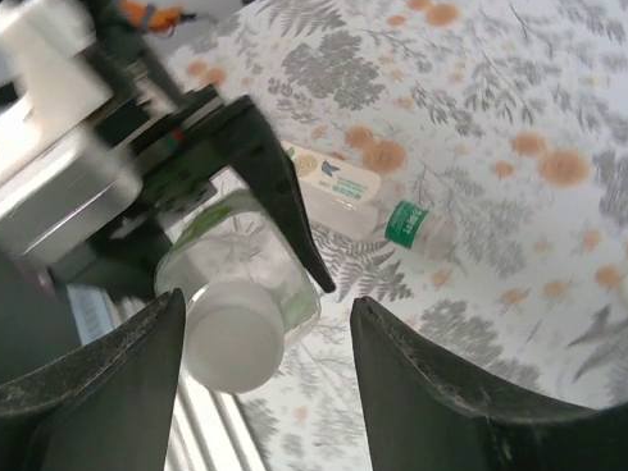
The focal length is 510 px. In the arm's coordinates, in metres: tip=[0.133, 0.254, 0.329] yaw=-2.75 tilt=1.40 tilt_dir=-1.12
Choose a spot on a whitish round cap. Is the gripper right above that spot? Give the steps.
Whitish round cap: pixel (235, 325)
Spot straight below the gripper: (270, 309)
Offset right in the picture ≈ -0.010 m
Offset up in the picture ≈ -0.004 m
Picture right, in the arm's axes = (cos(yaw), sin(yaw)) = (cos(-2.75), sin(-2.75)) = (-0.924, -0.382)
Picture up, in the arm's axes = (-sin(yaw), cos(yaw)) = (0.382, -0.924)
Move = offset right × picture right + offset up × picture up = -0.010 × (-0.924, -0.382) + (-0.004) × (0.382, -0.924) = (0.008, 0.008) m
Target = tip + move = (0.133, 0.254) + (0.008, 0.008) = (0.141, 0.262) m
Distance to move = √(0.008² + 0.008²) = 0.011 m
Lined up (within 0.02 m)? 0.011 < 0.02, so yes
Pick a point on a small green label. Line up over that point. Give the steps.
Small green label: pixel (405, 219)
Spot straight below the gripper: (270, 309)
Offset right in the picture ≈ 0.037 m
Offset up in the picture ≈ 0.188 m
Picture right, in the arm's axes = (cos(yaw), sin(yaw)) = (cos(-2.75), sin(-2.75)) = (-0.924, -0.382)
Picture up, in the arm's axes = (-sin(yaw), cos(yaw)) = (0.382, -0.924)
Move = offset right × picture right + offset up × picture up = 0.037 × (-0.924, -0.382) + 0.188 × (0.382, -0.924) = (0.038, -0.188) m
Target = tip + move = (0.133, 0.254) + (0.038, -0.188) = (0.171, 0.066) m
Distance to move = √(0.038² + (-0.188)²) = 0.192 m
Lined up before the move (within 0.02 m)? 0.192 ≥ 0.02, so no
